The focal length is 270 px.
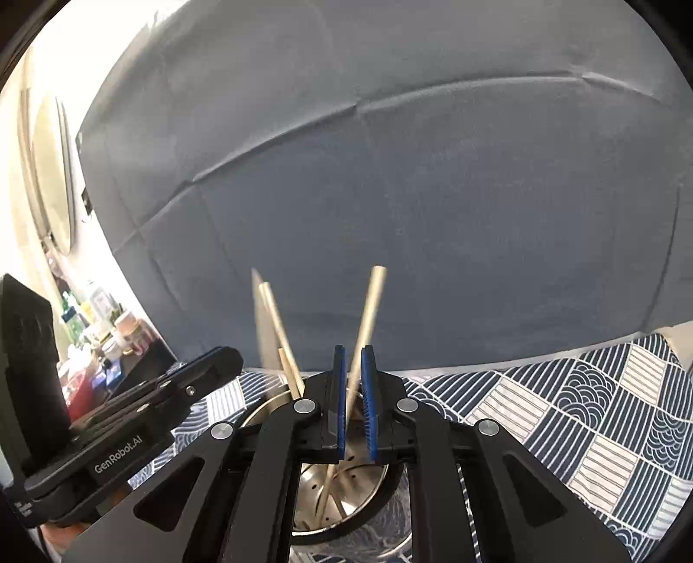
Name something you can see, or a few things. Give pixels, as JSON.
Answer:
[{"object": "chopstick", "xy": [367, 320]}, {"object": "navy-and-white tablecloth", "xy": [584, 411]}, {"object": "perforated steel utensil cup", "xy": [346, 494]}, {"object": "cluttered shelf", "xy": [99, 328]}]

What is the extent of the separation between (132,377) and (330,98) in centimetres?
65.7

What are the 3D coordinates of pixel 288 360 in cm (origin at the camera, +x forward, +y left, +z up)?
(16.0, 3.6, -4.5)

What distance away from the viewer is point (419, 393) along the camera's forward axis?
30.6 cm

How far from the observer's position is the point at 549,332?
0.24 metres

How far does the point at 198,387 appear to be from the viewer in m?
0.12

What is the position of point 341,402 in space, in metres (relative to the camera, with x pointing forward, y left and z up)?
(0.081, 0.001, -0.037)

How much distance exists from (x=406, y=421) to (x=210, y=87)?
327 mm

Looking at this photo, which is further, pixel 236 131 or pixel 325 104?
pixel 236 131

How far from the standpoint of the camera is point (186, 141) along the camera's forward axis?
0.776 ft

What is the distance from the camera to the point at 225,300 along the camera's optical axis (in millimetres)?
359

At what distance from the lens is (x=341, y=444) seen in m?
0.07

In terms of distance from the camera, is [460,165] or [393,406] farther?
[460,165]

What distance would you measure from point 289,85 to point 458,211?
0.19m

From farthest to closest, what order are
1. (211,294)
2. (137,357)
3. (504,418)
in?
(137,357)
(211,294)
(504,418)

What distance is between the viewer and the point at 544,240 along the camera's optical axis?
7.67 inches

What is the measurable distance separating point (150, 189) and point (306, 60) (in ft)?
0.93

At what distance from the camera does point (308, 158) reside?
0.22m
